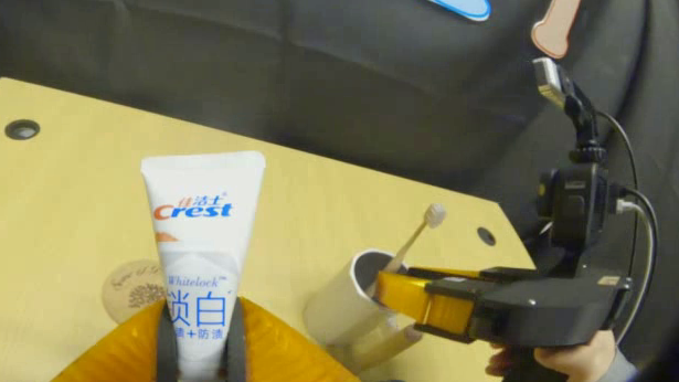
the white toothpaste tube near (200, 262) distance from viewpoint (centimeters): 10
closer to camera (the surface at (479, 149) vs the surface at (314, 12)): surface at (314, 12)
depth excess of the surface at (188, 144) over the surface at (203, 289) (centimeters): 50
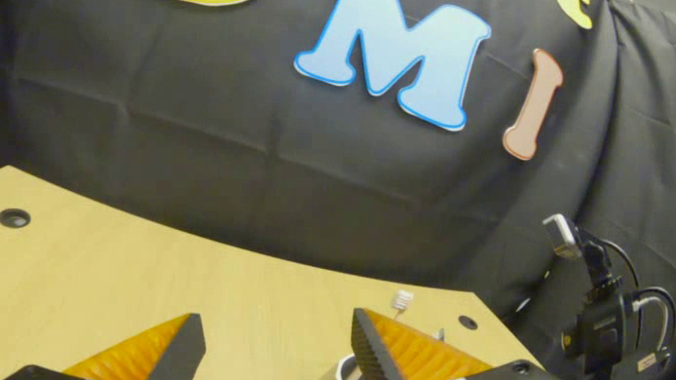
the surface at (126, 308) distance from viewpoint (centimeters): 32
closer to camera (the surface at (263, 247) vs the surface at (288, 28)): surface at (288, 28)
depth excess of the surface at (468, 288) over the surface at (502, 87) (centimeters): 19
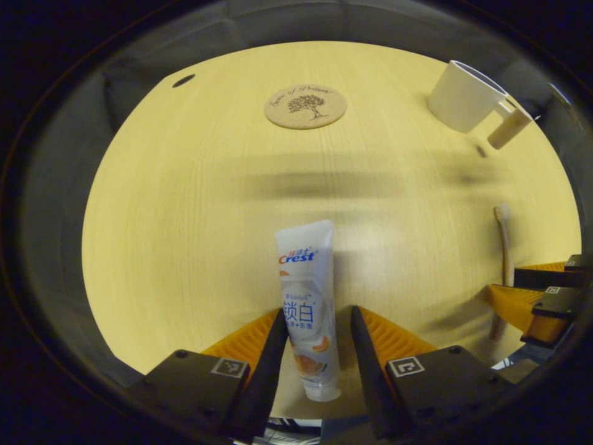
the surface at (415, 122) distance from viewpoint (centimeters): 19
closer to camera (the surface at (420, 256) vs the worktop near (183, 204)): surface at (420, 256)
